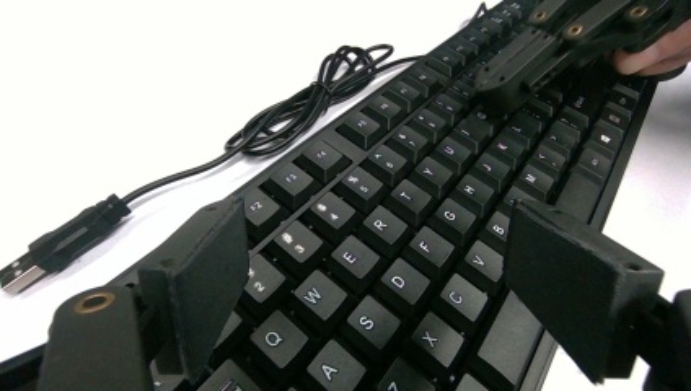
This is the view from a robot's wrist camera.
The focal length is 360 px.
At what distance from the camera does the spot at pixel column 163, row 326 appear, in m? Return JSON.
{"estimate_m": 0.064}

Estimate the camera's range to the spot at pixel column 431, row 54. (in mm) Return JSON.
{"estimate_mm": 221}

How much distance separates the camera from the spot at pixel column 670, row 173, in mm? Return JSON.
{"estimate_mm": 206}

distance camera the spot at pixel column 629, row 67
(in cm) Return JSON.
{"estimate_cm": 20.3}

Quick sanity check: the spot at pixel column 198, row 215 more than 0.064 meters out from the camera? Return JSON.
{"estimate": true}

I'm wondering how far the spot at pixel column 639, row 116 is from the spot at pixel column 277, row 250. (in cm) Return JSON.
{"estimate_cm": 23.5}

